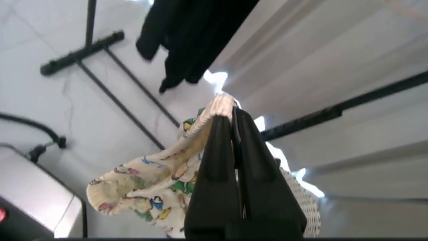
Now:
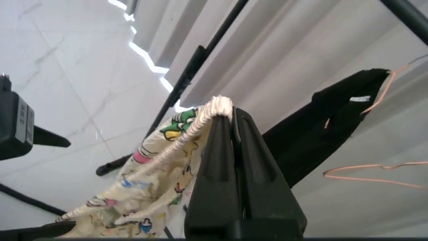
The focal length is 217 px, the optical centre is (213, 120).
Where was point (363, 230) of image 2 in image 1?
[333, 99]
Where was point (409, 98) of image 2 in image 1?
out of view
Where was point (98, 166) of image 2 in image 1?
[41, 64]
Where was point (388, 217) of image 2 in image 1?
[359, 81]
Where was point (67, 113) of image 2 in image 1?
out of view
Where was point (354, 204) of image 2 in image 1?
[327, 73]
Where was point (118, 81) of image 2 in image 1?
out of view
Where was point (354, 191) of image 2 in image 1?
[329, 59]
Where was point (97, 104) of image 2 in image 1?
out of view
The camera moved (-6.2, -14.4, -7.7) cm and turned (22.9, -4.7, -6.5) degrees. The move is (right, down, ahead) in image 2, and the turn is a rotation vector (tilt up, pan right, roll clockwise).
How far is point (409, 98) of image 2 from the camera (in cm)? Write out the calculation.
In image 1: out of view, so can't triangulate
Depth by eye ≈ 73.0 cm
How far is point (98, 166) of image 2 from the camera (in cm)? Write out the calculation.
In image 1: (41, 64)
Lens distortion: small
With the camera's turn undone = (41, 64) rotated by (-22.9, 4.7, 6.5) degrees = (76, 136)
Shift in y = 136 - 166 = -30 px
Pixels from centre = 136 - 120 = 16 px
Depth = (focal length × move down - pixels from centre × move ahead) / shift = (217 × (-14.4) - 16 × (-7.7)) / (-30) = (-3124.8 - (-123.2)) / (-30) = -3001.6 / (-30) = 100.1 cm
